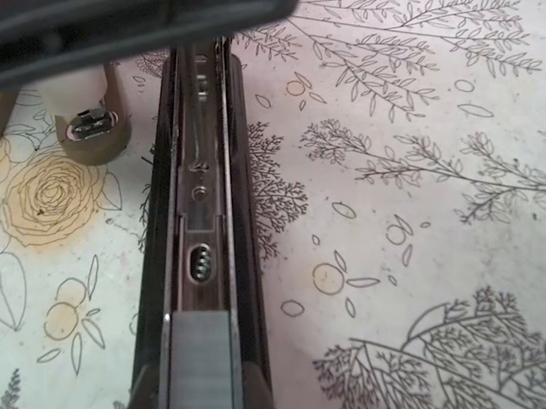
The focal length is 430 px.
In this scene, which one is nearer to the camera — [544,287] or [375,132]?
[544,287]

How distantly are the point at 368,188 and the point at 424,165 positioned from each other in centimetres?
2.1

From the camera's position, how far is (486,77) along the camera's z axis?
6.83 inches

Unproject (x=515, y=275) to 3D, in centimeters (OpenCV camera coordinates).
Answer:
(6.7, 1.8, 13.9)

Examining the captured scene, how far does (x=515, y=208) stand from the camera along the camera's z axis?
149 millimetres

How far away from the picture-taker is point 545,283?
0.453 feet

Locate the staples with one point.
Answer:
(200, 389)

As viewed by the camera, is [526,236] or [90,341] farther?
[526,236]

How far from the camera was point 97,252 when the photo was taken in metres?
0.135

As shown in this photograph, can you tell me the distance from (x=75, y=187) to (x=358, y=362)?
105 millimetres

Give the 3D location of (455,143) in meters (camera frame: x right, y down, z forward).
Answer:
(0.062, -0.021, 0.159)

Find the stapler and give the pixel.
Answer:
(196,200)

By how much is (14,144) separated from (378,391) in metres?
0.147

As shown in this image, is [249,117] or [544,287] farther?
[249,117]

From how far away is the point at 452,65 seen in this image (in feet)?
0.576

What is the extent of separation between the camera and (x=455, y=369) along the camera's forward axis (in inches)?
4.98

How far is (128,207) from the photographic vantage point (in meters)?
0.143

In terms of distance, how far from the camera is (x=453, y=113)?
16.5 cm

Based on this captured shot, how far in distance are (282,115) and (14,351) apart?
0.380 ft
